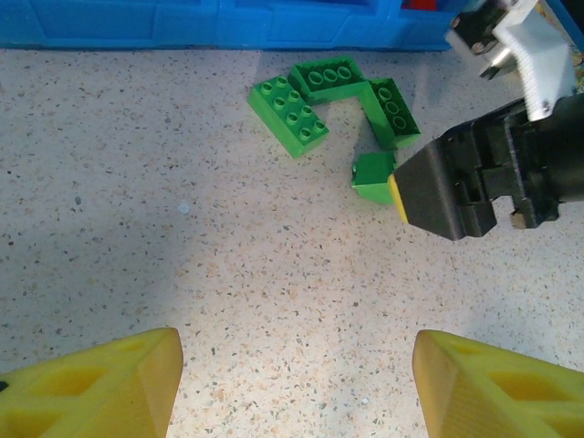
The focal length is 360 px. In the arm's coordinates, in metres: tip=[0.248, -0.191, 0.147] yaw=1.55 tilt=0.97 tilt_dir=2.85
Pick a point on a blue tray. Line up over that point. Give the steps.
Blue tray: pixel (183, 24)
Going straight down, the gripper lands at: (213, 369)
Gap right in the picture: about -0.051 m
Gap up in the picture: about 0.214 m
Picture right, in the arm's axes = (cos(yaw), sin(yaw)) = (cos(1.55), sin(1.55)) = (0.021, 1.000)
Picture up, in the arm's axes = (-sin(yaw), cos(yaw)) = (-1.000, 0.021)
Move = gap right * picture right + gap up * picture up = -0.051 * (0.021, 1.000) + 0.214 * (-1.000, 0.021) = (-0.215, -0.047) m
New position = tip + move = (0.248, -0.191) + (-0.215, -0.047) = (0.033, -0.238) m
Distance to move = sqrt((-0.215)^2 + (-0.047)^2) = 0.220 m
Already lined up (within 0.02 m)? 0.220 >= 0.02, so no
